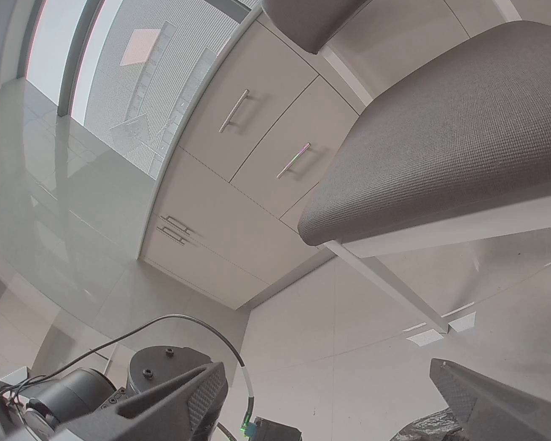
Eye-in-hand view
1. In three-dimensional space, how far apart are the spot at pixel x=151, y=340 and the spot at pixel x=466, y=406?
The spot at pixel x=151, y=340 and the spot at pixel x=466, y=406 sit about 128.4 cm from each other.
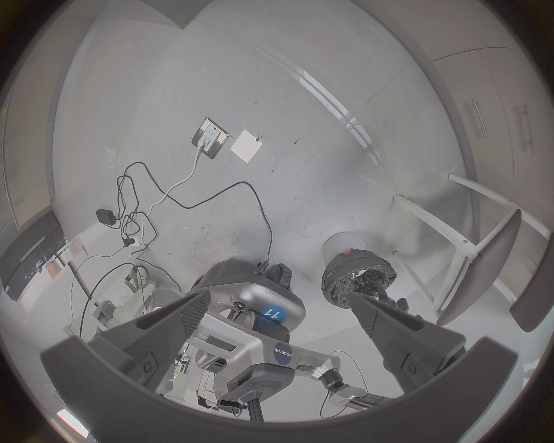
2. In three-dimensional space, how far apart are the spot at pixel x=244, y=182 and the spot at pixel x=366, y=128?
The spot at pixel x=244, y=182 and the spot at pixel x=366, y=128 sit about 50.2 cm from each other.
